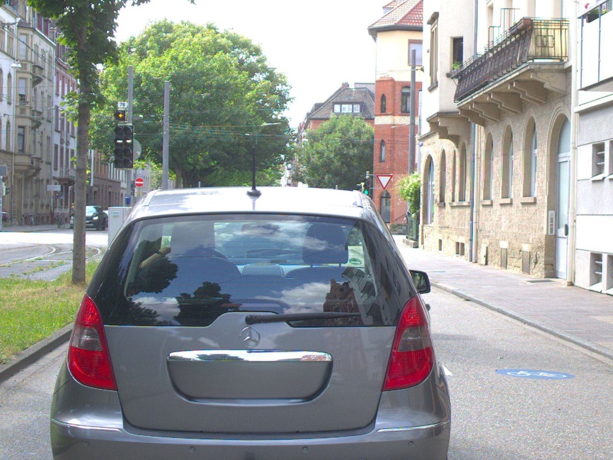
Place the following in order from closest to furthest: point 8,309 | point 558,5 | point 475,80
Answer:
point 8,309, point 558,5, point 475,80

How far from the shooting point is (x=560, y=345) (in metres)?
15.7

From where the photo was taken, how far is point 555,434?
9.13 metres

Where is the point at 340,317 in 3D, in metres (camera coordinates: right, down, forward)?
(0.14, 0.36, 5.54)

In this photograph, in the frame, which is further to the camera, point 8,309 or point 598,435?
point 8,309

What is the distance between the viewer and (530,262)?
32471 mm

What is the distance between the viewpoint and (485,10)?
1590 inches

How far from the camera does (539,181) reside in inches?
1269

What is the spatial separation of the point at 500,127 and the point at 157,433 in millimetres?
32613

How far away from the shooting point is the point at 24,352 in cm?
1260

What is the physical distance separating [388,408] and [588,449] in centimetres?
353

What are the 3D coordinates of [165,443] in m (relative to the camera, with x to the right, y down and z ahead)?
(-0.58, 0.87, 5.45)

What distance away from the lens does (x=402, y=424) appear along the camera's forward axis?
549 centimetres

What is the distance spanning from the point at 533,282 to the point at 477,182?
15036 mm

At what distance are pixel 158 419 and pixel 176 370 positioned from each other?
227mm

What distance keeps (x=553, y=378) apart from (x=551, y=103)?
18663mm

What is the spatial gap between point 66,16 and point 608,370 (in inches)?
460

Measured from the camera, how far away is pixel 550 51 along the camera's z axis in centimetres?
2751

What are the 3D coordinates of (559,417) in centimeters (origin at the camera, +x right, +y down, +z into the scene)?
(191, 140, 996)

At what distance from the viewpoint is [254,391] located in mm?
5491

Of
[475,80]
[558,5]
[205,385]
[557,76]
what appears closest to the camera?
[205,385]

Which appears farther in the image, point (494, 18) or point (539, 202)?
point (494, 18)
